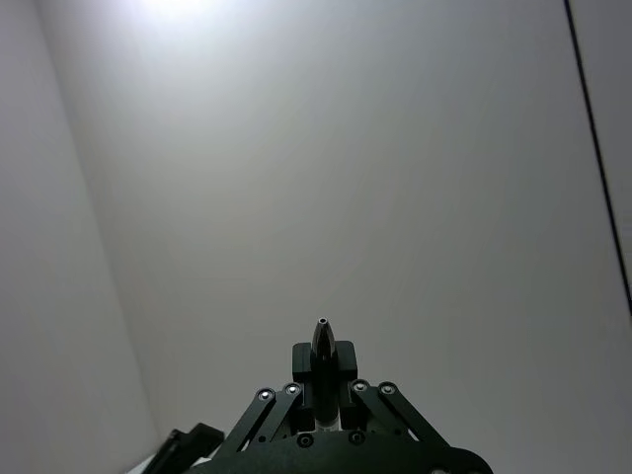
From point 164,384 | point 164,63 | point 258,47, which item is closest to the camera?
point 258,47

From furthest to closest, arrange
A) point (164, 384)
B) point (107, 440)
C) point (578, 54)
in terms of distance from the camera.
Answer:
point (164, 384), point (107, 440), point (578, 54)

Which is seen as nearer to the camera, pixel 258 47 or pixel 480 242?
pixel 480 242

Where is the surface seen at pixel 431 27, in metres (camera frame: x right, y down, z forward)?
(0.135, -0.243, 0.446)

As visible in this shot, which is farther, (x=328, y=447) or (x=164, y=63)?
(x=164, y=63)

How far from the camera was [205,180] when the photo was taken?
0.67 metres

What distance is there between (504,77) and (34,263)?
756mm

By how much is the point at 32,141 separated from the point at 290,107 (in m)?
0.47

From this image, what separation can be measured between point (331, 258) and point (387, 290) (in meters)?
0.10

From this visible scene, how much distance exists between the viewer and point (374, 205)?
52.7 centimetres

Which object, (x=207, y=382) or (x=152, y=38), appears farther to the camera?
(x=207, y=382)

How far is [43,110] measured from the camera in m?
0.70

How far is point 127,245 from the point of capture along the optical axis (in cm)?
83.2

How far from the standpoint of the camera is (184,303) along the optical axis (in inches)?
30.45

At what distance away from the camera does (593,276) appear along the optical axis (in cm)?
40.5

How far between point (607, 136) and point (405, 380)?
0.38 meters

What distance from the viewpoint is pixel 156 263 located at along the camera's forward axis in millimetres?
793

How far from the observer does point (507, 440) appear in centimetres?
48.5

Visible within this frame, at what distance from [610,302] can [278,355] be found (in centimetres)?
47.6

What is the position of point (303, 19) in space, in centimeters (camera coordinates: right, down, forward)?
(-1.4, -29.7, 52.6)

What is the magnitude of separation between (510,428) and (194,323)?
1.857 ft

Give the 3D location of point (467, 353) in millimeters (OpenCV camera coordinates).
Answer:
(196, 147, 493)

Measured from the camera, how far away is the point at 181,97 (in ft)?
2.16
